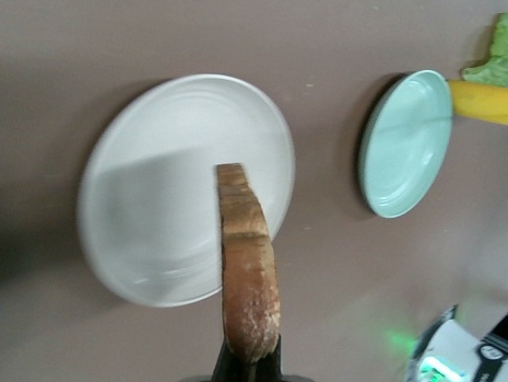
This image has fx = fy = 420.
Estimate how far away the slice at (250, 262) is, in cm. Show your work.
Actual size ≈ 1.9 cm
Opposite edges: (222, 264), (274, 261)
Size in the image = √((274 − 222)² + (264 − 261)²) = 52 px
Distance = focal length × actual size ÷ size in the image = 420 × 1.9 ÷ 52 = 15.3 cm
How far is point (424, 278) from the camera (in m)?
0.830
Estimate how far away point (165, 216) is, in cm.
35.0
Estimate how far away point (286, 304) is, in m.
0.537
